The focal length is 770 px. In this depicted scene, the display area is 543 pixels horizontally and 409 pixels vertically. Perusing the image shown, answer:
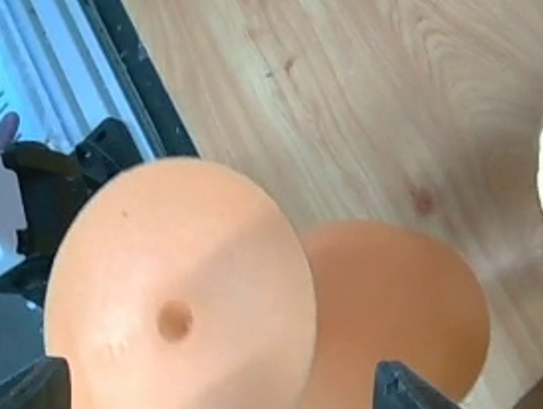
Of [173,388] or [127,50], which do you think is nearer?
[173,388]

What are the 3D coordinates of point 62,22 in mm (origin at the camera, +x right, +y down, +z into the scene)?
(-169, -145, 632)

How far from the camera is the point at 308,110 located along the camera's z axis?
1.631 ft

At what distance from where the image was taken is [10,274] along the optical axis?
0.412 meters

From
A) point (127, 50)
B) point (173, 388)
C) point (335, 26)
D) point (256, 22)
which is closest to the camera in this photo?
point (173, 388)

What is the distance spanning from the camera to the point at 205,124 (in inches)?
21.28

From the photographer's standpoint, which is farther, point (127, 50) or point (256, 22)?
point (127, 50)

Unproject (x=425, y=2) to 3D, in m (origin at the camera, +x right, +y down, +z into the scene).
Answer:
(0.089, -0.116, 0.464)

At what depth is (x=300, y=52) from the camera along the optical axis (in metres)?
0.507

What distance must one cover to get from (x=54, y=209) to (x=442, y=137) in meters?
0.222

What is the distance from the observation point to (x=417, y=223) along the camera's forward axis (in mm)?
449

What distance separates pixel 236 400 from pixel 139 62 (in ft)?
1.545

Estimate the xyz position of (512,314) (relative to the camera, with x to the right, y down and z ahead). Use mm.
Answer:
(129, 59, 413)

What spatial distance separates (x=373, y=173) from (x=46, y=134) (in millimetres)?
290

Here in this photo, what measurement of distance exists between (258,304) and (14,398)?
64 millimetres

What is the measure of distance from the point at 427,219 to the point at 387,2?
0.440 ft

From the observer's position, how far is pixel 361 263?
0.254 metres

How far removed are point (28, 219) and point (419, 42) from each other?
244mm

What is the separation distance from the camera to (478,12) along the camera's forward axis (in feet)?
1.463

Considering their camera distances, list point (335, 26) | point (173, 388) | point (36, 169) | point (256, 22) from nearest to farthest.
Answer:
point (173, 388) < point (36, 169) < point (335, 26) < point (256, 22)

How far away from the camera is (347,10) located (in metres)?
0.492

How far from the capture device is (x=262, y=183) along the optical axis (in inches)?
20.03
